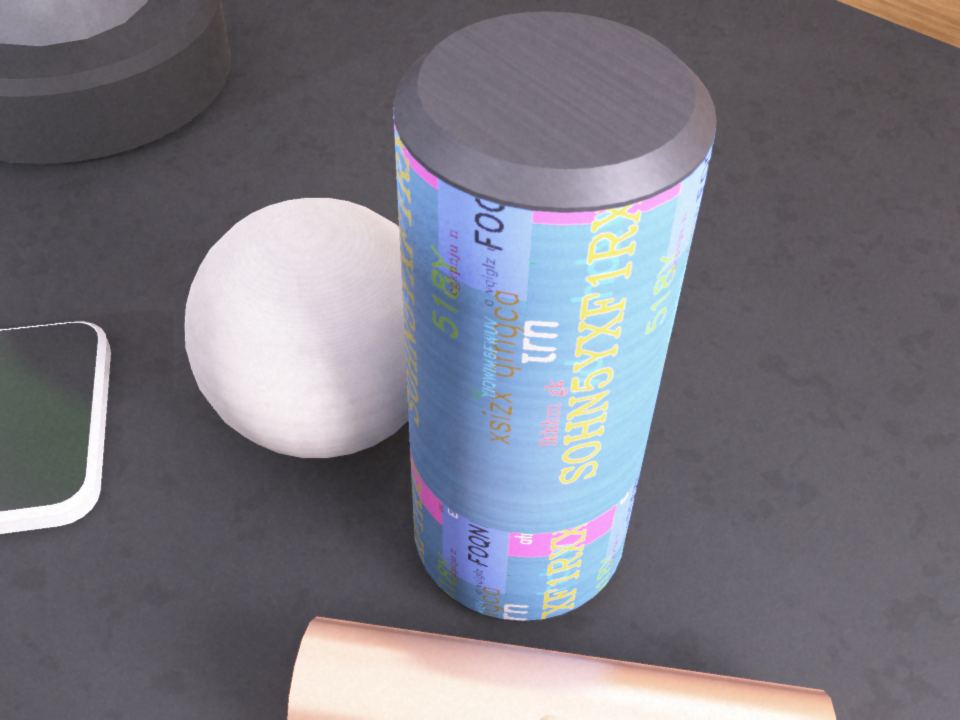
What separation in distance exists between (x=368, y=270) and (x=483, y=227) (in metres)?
0.087

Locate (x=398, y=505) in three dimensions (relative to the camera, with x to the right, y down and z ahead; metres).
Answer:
(-0.021, 0.038, 0.275)

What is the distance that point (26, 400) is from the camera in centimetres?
28.6

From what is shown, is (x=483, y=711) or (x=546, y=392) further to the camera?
(x=483, y=711)

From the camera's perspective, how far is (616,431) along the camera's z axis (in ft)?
0.664

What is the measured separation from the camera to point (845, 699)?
0.241 m

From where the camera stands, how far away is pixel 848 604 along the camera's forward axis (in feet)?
0.846

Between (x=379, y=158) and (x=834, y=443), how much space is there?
18.4 centimetres

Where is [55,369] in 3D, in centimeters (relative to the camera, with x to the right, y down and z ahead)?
(-11.9, 0.3, 29.3)

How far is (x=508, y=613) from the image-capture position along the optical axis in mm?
246

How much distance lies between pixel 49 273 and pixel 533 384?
209 millimetres

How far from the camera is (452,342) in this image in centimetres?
18.5

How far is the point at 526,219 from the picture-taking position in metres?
0.157

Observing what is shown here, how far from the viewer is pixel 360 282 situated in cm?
24.3

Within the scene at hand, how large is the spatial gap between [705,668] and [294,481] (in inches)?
4.52

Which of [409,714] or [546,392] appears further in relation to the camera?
[409,714]
